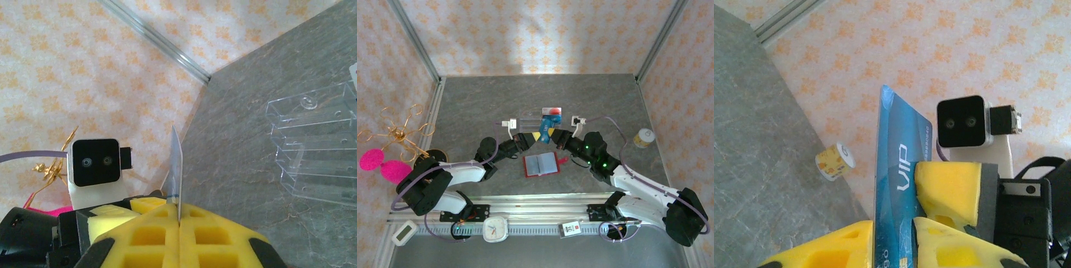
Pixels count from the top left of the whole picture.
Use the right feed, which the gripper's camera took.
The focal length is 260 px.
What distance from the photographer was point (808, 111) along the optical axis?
752 mm

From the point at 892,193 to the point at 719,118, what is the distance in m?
0.392

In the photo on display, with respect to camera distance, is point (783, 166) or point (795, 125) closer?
point (783, 166)

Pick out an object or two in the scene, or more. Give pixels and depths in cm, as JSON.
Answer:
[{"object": "small yellow-white roll", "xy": [834, 161], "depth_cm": 57.9}]

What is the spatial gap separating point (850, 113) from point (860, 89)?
76 millimetres

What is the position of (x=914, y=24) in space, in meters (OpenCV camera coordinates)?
(0.059, -0.303, 0.706)

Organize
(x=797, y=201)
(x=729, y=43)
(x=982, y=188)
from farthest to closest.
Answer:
(x=729, y=43) > (x=797, y=201) > (x=982, y=188)

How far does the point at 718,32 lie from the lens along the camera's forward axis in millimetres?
536

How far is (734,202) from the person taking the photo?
326 millimetres

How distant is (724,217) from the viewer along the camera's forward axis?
30.0cm

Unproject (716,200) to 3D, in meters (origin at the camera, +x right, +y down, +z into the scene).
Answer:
(-0.211, 0.080, 0.303)

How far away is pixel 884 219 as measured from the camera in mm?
97

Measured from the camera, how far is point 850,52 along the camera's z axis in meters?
0.733

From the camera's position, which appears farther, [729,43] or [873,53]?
[873,53]

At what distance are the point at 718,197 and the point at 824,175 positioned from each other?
0.934ft

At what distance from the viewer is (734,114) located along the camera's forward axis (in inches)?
16.85

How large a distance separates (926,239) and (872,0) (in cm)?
76.9

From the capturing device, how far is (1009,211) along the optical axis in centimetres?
16.8
